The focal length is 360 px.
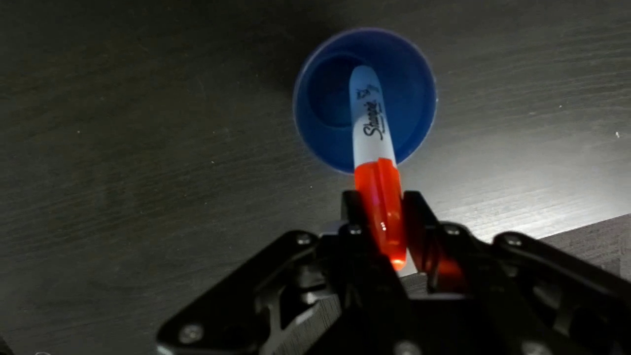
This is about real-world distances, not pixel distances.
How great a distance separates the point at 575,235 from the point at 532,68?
1260 millimetres

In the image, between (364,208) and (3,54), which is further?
(3,54)

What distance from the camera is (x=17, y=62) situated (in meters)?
0.236

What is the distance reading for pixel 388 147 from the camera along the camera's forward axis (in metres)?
0.180

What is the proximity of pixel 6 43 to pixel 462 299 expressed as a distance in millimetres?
299

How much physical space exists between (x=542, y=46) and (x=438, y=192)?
0.430 feet

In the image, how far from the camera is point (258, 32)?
0.245 metres

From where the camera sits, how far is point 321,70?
0.835ft

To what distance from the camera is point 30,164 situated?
257 millimetres

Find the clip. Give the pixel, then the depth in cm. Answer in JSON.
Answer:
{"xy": [387, 182], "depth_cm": 16.5}

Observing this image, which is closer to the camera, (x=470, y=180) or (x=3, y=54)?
(x=3, y=54)

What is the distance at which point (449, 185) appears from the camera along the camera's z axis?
29.5 centimetres

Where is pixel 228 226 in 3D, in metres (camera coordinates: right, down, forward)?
(-0.071, 0.037, 0.287)

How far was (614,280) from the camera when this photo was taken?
101mm

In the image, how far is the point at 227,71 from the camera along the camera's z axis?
0.822 ft

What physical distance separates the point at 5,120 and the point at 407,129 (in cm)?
26.8

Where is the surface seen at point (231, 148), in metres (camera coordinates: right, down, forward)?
(-0.064, -0.023, 0.268)

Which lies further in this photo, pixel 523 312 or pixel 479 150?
pixel 479 150
